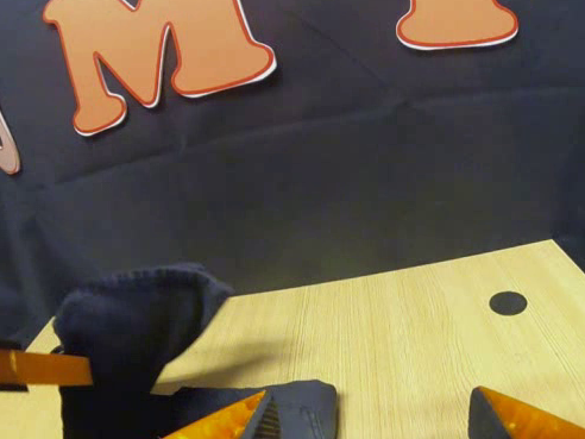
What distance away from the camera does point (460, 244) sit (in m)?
0.580

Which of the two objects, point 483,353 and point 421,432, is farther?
point 483,353

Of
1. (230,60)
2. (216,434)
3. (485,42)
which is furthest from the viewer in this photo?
(230,60)

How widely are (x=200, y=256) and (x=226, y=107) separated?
0.999ft

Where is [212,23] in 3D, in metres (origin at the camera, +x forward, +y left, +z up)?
(0.434, 0.116, 0.289)

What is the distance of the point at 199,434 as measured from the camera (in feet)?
0.356

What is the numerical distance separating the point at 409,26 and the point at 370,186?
26.0 centimetres

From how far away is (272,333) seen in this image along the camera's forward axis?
575 millimetres

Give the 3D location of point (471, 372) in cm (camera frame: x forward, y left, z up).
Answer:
(37.7, -20.4, -20.5)

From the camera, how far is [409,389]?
0.387m

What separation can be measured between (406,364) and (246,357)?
24.0cm

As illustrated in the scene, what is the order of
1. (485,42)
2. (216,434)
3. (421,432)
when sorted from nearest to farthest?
(216,434) → (421,432) → (485,42)

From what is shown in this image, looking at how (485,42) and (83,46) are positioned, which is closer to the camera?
(485,42)

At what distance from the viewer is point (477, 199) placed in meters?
0.527

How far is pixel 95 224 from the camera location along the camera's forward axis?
670 mm

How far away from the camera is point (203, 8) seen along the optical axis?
422mm

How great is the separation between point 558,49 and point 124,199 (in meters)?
0.721

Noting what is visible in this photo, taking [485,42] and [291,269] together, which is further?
[291,269]

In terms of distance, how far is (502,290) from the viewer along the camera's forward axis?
49.8cm

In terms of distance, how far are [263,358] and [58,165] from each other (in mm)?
529

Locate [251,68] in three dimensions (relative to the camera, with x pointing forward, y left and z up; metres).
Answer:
(0.465, 0.060, 0.223)

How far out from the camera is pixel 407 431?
13.14 inches

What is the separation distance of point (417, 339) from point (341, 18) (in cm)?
48.1
